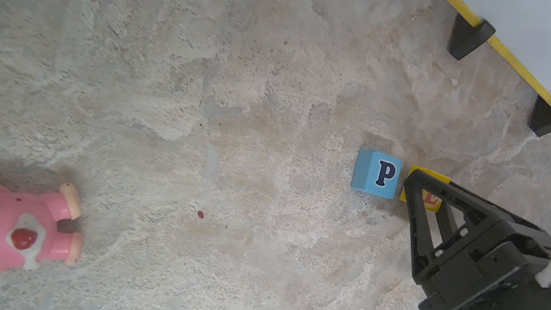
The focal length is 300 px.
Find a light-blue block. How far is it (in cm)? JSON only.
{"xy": [375, 174], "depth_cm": 21.3}
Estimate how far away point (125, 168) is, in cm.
16.6
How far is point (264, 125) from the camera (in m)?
0.19
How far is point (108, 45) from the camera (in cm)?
15.5
